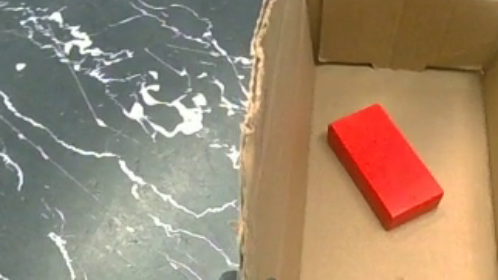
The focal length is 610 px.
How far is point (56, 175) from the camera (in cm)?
31.1
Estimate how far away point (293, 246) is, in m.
0.258
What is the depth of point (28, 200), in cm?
30.6
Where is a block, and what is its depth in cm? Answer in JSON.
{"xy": [385, 164], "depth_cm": 28.1}
